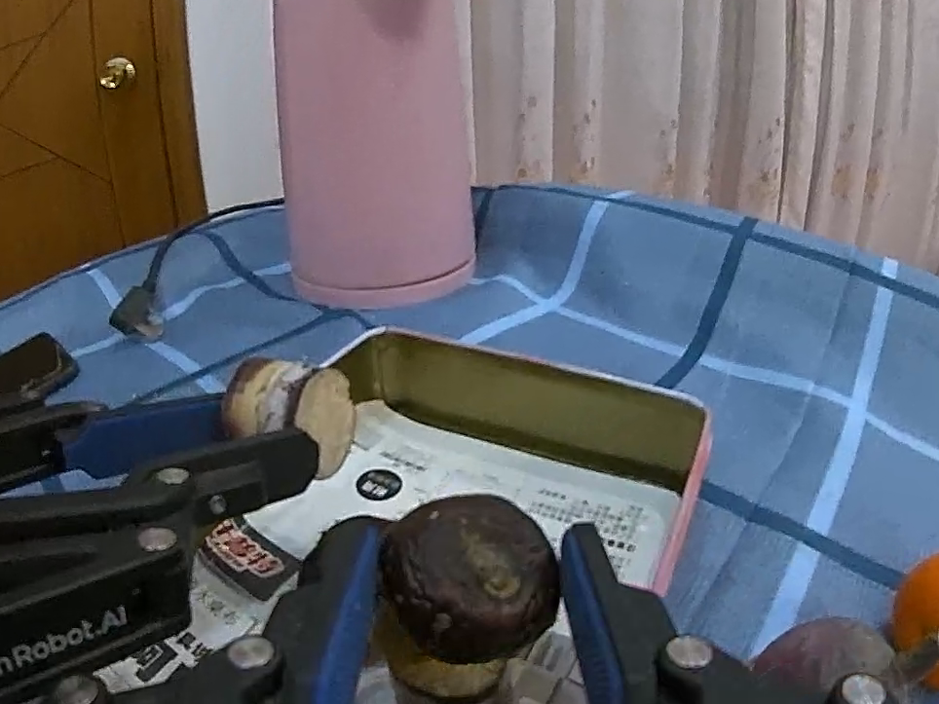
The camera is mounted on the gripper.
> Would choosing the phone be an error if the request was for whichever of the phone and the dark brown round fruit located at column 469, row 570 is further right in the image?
Yes
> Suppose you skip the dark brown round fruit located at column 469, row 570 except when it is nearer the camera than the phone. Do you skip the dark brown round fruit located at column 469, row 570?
No
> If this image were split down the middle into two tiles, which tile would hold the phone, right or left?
Left
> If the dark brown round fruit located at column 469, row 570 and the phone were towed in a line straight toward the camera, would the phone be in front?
No
